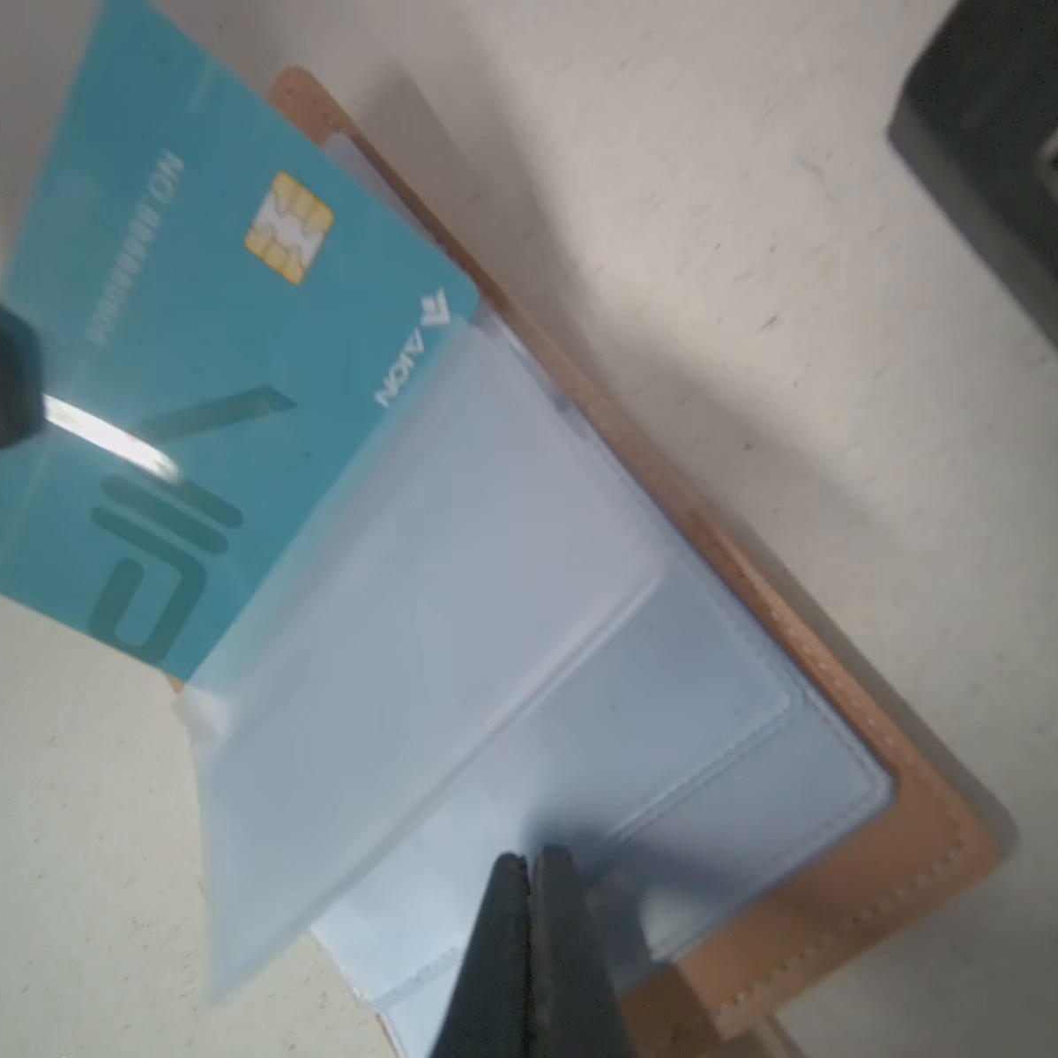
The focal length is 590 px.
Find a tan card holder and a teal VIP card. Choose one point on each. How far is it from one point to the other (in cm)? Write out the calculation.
Tan card holder: pixel (920, 853), depth: about 8.1 cm
Teal VIP card: pixel (243, 314), depth: about 9.6 cm
Gap across the image: about 12.3 cm
Depth gap = 9.6 - 8.1 = 1.5 cm
Distance = sqrt(gap across the image^2 + depth gap^2) = sqrt(12.3^2 + 1.5^2) = 12.4 cm
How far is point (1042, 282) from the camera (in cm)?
6.8
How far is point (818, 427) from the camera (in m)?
0.087
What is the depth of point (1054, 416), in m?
0.076
